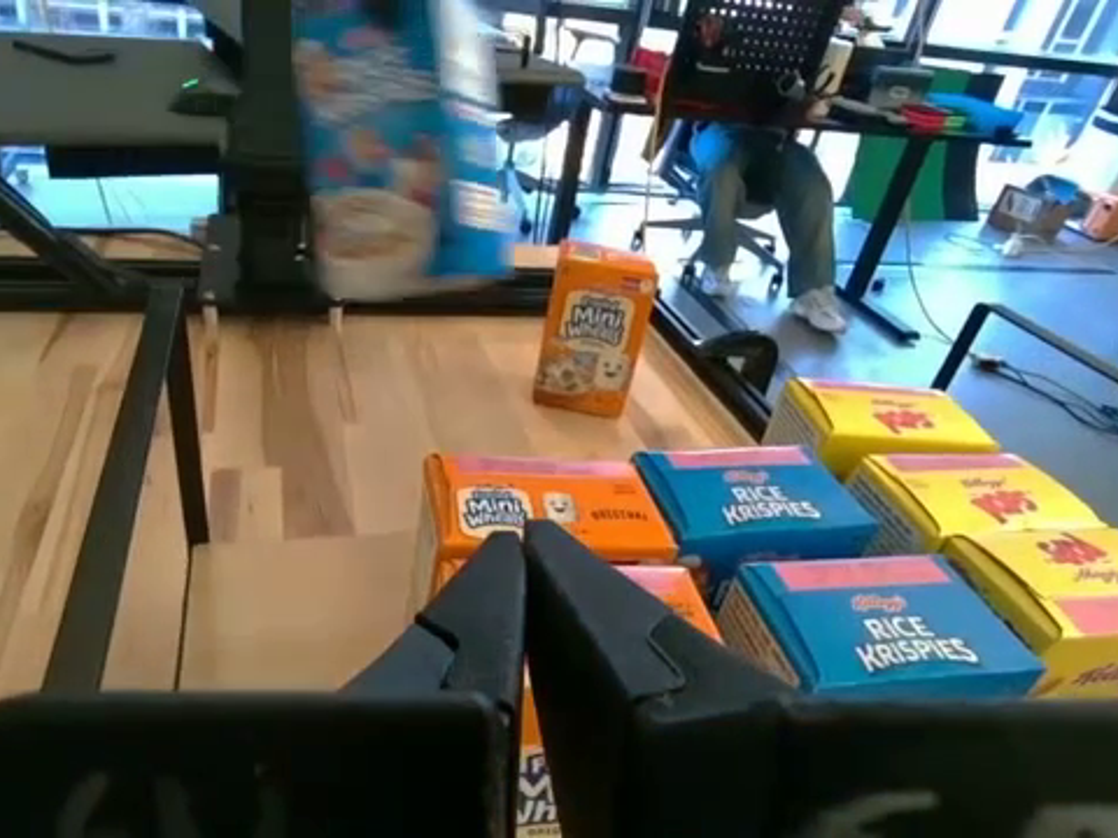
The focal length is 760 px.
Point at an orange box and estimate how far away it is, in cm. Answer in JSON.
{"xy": [604, 292], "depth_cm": 54.6}
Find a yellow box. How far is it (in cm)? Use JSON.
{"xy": [841, 417], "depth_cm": 29.5}
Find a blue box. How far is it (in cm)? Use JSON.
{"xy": [753, 501], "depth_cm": 24.3}
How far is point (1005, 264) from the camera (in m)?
3.906
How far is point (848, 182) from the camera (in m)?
3.692
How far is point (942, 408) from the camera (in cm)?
30.7
